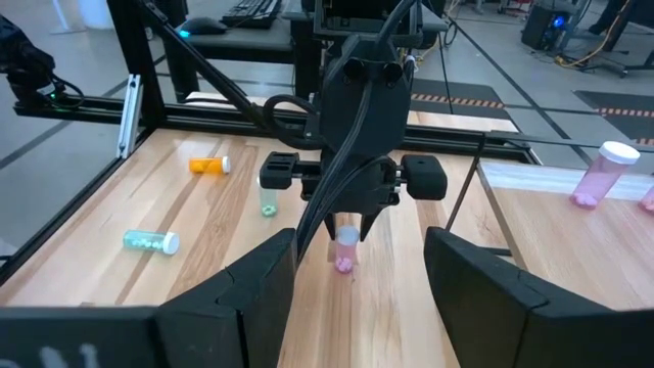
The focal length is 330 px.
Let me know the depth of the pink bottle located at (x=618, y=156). Approximately 27.8 cm.
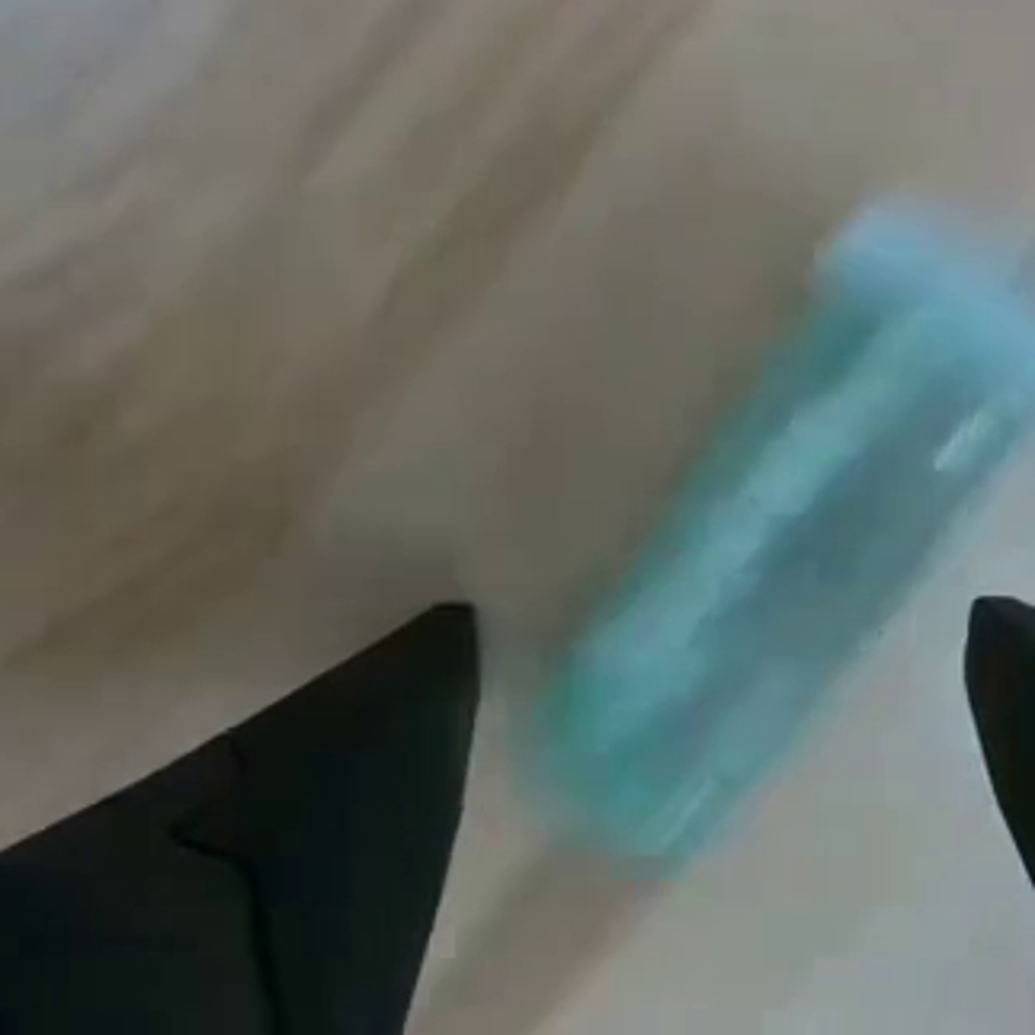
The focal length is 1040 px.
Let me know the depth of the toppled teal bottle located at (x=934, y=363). Approximately 10.9 cm.
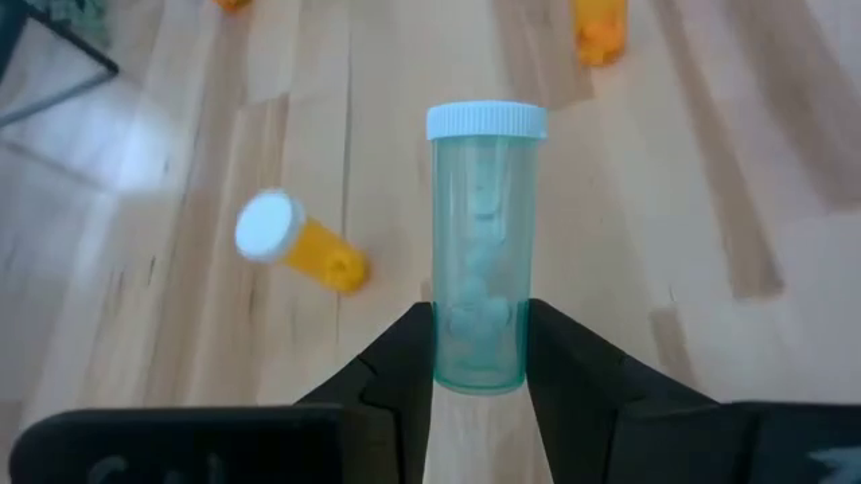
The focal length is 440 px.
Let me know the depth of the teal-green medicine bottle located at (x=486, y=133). Approximately 8.5 cm.
